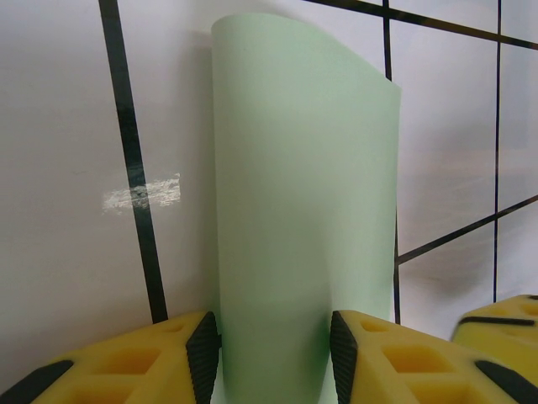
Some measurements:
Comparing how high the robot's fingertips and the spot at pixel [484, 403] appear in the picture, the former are higher.
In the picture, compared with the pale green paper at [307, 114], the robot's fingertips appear lower.
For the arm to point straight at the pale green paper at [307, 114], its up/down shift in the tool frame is 2 inches up.
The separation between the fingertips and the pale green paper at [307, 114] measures 2 inches.
